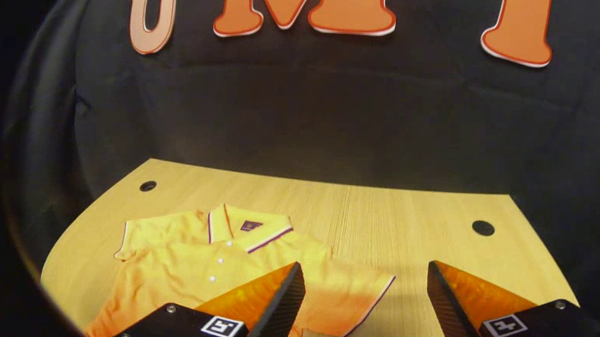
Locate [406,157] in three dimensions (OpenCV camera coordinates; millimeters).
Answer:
(223, -25, 484)

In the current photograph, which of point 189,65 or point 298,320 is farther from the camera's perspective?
point 189,65

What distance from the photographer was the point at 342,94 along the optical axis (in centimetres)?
43.7

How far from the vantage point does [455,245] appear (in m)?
0.359

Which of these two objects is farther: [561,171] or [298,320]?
[561,171]

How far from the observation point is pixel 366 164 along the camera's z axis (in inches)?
20.78

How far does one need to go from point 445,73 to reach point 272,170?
1.499 feet

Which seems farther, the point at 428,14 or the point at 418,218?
the point at 418,218

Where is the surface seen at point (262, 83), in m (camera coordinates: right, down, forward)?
(-0.083, -0.189, 0.468)

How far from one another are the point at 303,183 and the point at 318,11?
0.421 meters

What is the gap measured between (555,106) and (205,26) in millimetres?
742

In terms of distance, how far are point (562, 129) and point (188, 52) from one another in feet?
2.786

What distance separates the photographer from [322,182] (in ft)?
1.945

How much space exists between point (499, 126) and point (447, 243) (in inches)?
11.03

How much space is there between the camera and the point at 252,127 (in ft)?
1.800

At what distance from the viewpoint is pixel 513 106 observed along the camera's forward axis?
0.316m

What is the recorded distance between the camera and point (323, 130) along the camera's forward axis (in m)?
0.504

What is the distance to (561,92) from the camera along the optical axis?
0.803 ft

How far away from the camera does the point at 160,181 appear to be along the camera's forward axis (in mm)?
617

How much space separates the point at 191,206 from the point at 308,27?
1.555 ft

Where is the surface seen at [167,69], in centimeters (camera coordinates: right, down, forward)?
(-34.8, -26.4, 50.5)
